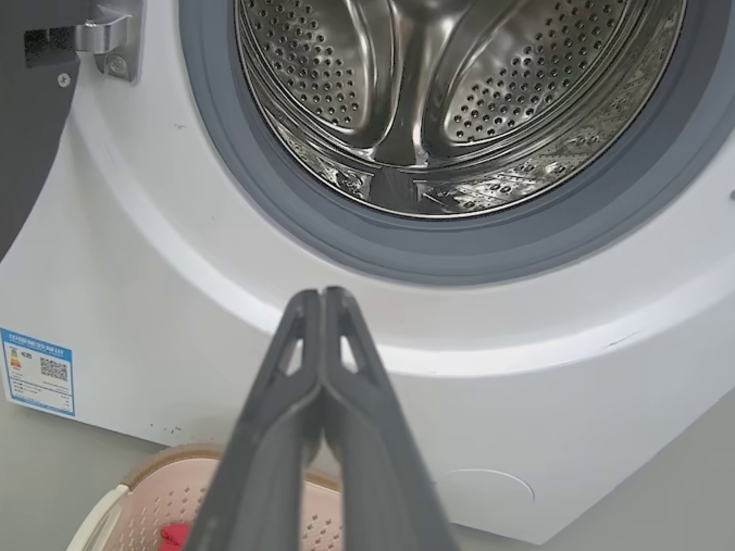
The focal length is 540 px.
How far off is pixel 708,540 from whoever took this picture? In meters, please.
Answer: 0.730m.
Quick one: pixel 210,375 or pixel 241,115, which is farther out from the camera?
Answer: Pixel 210,375.
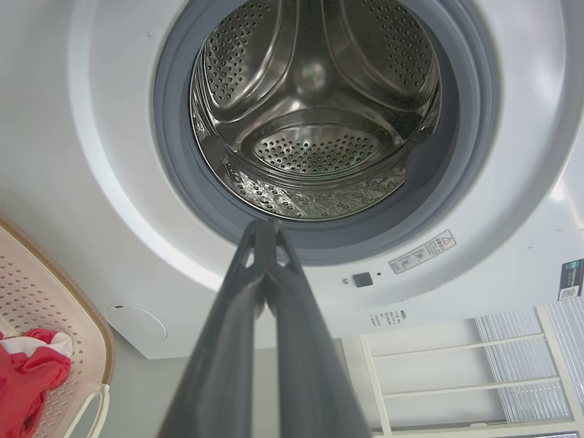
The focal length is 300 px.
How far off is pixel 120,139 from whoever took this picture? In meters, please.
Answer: 0.333m.
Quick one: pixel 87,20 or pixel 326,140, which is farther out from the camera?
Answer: Pixel 326,140.
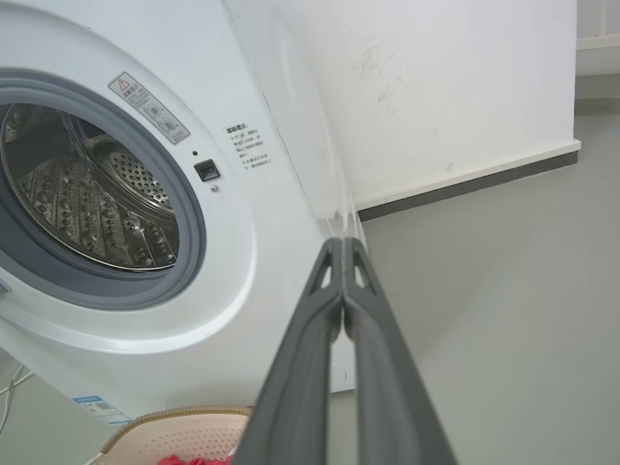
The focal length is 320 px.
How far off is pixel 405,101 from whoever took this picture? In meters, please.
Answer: 0.858m.
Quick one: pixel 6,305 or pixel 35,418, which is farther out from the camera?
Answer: Pixel 35,418.
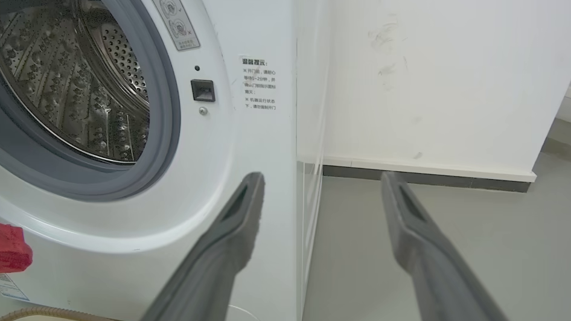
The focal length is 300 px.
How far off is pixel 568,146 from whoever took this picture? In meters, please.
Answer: 1.055m.
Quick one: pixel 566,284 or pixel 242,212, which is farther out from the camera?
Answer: Pixel 566,284.
